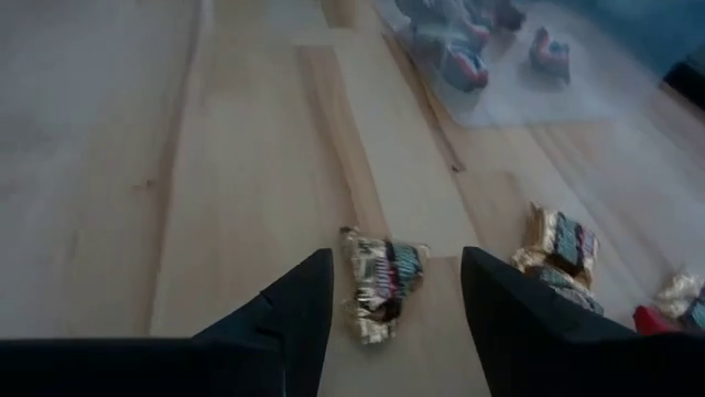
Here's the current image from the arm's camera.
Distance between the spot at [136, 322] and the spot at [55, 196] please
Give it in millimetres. about 69 mm
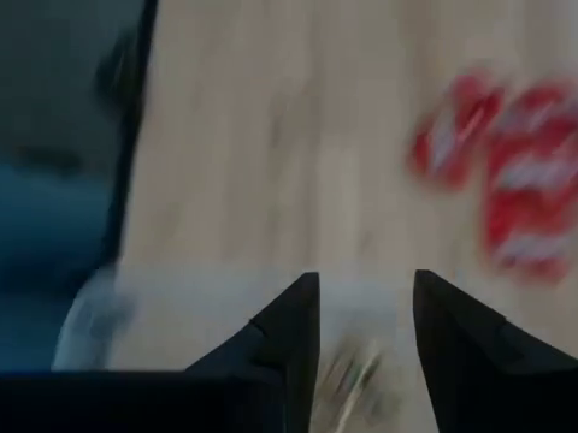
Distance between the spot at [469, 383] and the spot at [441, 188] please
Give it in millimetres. about 343 mm
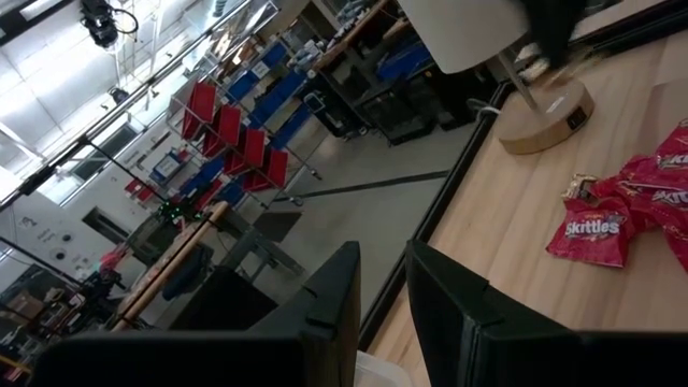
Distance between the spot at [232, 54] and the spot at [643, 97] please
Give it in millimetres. about 5488 mm
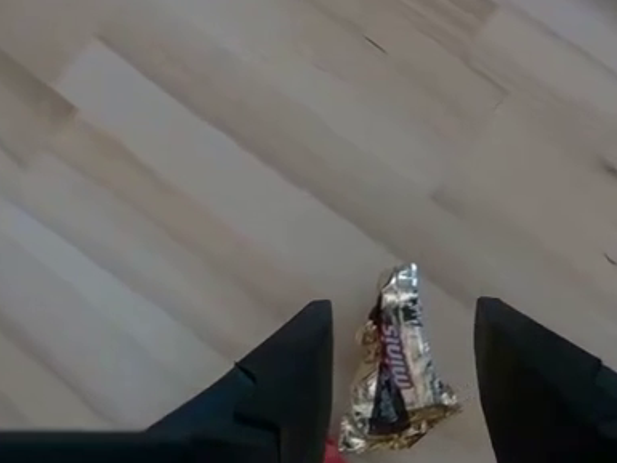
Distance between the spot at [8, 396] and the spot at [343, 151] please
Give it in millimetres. about 129 mm
